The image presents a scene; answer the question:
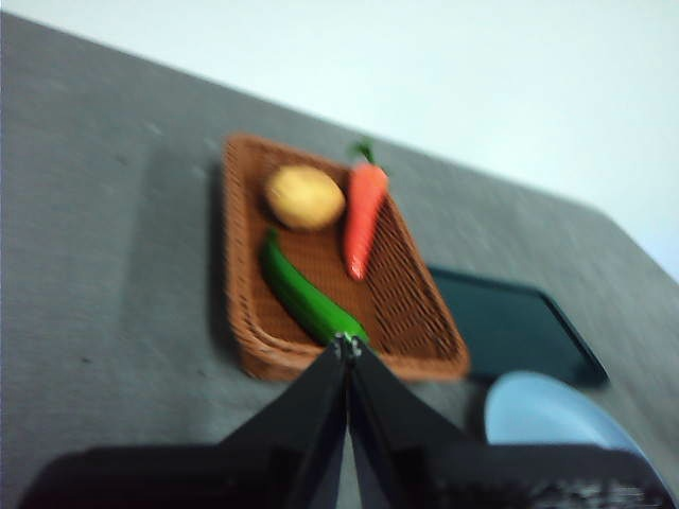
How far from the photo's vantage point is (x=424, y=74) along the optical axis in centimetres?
81.8

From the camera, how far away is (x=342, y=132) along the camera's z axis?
810mm

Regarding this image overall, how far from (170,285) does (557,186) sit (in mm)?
973

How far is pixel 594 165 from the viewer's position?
1095 millimetres

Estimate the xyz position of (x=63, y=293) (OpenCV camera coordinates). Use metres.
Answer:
(-0.198, 0.026, 0.338)

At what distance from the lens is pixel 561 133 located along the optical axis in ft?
3.271

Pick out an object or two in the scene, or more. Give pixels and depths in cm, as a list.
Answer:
- green pepper (305,296): 39.0 cm
- brown wicker basket (241,337): 29.9 cm
- tan potato (302,198): 46.1 cm
- orange carrot (364,216): 50.3 cm

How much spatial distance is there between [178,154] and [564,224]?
770mm

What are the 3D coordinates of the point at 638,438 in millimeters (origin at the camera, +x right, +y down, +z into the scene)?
(316, 199, 525)

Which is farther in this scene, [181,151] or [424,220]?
[424,220]

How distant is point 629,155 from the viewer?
1105 mm

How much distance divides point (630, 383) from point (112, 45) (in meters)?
0.810

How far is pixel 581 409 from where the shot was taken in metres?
0.486

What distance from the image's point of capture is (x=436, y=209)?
745 millimetres

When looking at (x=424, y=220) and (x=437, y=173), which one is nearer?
(x=424, y=220)

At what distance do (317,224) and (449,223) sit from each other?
0.303m

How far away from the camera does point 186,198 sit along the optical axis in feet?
1.570

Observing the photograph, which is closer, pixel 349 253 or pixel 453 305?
pixel 349 253
